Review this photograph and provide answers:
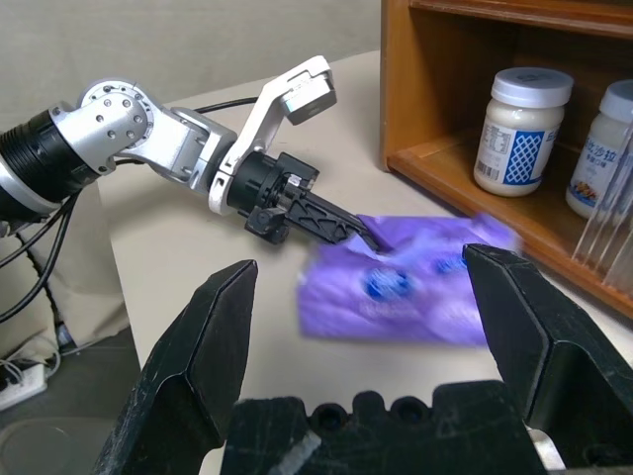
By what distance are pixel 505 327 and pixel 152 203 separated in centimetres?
36.3

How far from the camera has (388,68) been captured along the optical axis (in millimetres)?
347

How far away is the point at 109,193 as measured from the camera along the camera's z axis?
400 mm

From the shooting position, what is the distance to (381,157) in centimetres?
40.7

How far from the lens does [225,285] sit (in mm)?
91

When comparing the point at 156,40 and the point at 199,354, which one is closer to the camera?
the point at 199,354

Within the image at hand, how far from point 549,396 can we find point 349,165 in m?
0.38

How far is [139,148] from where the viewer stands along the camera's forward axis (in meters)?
0.28

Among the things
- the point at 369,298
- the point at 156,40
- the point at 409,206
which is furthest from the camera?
the point at 156,40

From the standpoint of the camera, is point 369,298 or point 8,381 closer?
point 369,298

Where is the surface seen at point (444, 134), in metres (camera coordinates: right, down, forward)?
(0.141, -0.113, 0.416)

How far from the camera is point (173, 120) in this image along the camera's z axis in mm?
274

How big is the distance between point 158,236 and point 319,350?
0.18 metres

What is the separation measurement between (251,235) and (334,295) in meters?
0.13

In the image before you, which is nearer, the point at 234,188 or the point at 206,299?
the point at 206,299

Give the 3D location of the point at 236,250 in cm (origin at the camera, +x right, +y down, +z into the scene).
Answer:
(-6.2, 1.0, 30.9)

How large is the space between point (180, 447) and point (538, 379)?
6.6cm

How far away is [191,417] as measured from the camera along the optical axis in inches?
2.74

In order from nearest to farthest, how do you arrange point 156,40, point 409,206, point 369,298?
point 369,298 → point 409,206 → point 156,40

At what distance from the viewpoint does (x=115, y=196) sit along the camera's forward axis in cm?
39.4

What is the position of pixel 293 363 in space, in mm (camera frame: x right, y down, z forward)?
(-12, 73, 224)

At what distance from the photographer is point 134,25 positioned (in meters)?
0.86

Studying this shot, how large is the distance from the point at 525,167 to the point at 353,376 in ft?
0.71
